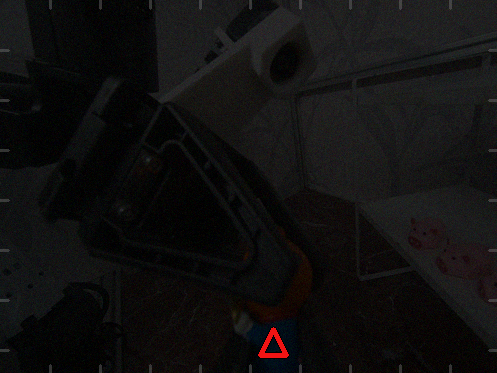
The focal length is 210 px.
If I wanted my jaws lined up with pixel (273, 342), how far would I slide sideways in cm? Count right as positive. 0.1
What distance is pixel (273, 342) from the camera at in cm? 7.0
